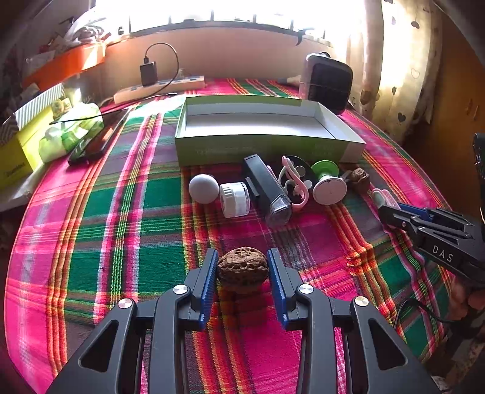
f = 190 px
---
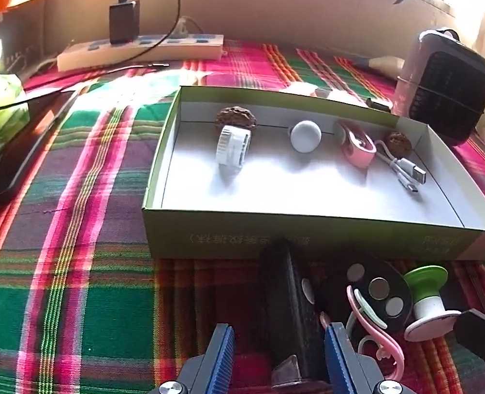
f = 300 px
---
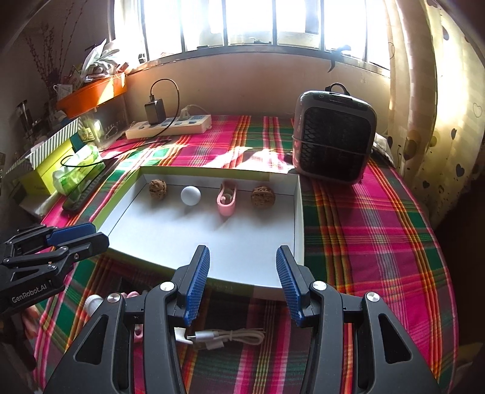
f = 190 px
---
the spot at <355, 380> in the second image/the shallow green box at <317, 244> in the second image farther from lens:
shallow green box at <317, 244> in the second image
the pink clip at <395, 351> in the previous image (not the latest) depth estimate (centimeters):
10.1
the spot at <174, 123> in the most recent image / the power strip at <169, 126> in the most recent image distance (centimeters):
1.5
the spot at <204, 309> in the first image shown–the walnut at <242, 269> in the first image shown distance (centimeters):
3.4
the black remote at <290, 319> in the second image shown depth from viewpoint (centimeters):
11.3
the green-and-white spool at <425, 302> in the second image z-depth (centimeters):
12.3
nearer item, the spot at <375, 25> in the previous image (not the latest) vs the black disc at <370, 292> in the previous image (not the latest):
black disc at <370, 292> in the previous image (not the latest)
